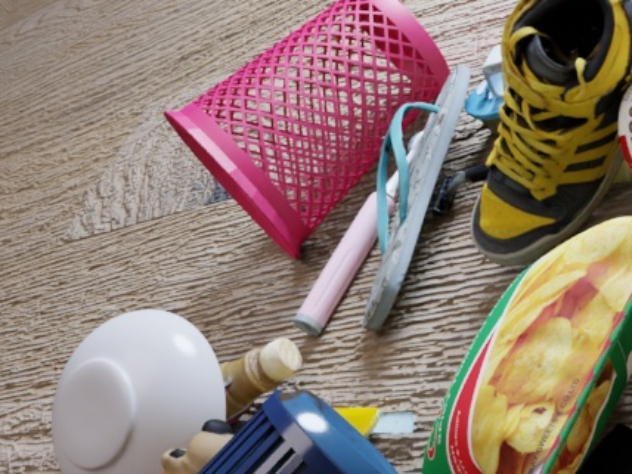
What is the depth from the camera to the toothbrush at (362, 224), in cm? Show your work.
Opposite edges: (427, 127), (305, 332)
Physical span across the line of sight ≈ 21.4 cm
Span in the image = √((427 - 305)² + (332 - 127)²) = 239 px
Focal length ≈ 1350 px
Depth = focal length × physical span / span in the image = 1350 × 21.4 / 239 = 120.9 cm
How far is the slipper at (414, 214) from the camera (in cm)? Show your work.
Opposite edges: (456, 66), (367, 330)
Physical span across the line of sight ≈ 23.8 cm
Span in the image = √((456 - 367)² + (330 - 66)²) = 279 px
Depth = focal length × physical span / span in the image = 1350 × 23.8 / 279 = 115.2 cm
